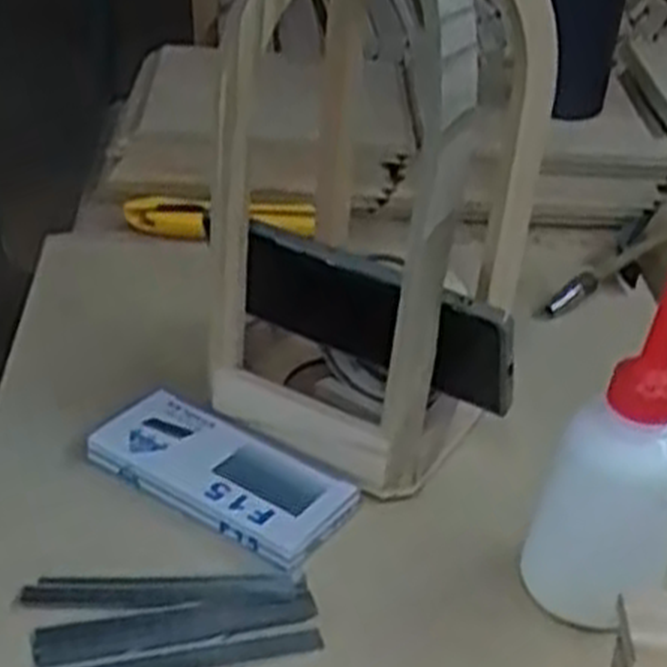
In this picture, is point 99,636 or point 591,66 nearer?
point 99,636

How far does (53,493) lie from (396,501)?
164mm

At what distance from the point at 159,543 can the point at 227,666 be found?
7.4cm

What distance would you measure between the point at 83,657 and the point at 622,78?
2.028 ft

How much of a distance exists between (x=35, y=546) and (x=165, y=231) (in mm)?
313

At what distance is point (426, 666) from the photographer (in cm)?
47.3

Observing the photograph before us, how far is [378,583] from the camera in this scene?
508 mm

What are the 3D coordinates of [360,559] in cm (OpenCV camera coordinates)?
(1.2, 10.5, 51.6)

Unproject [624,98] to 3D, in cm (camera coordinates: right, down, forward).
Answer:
(22.0, -17.8, 85.9)

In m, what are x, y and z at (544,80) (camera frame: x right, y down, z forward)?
(0.097, -0.116, 0.522)

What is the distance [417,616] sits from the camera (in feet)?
1.64

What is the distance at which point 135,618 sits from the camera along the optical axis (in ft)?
1.54

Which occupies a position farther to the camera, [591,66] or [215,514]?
[591,66]

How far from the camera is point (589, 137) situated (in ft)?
2.72

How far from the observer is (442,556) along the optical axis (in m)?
0.53

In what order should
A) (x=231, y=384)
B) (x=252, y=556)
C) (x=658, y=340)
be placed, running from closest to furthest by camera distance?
(x=658, y=340), (x=252, y=556), (x=231, y=384)

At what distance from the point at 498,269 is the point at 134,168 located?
32.7 cm

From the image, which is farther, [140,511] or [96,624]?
[140,511]

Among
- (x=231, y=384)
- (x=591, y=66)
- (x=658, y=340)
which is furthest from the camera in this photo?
(x=591, y=66)

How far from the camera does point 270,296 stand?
572mm

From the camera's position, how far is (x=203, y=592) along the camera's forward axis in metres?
0.48

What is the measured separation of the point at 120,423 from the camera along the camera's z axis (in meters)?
0.56

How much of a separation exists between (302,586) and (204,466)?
0.08 metres
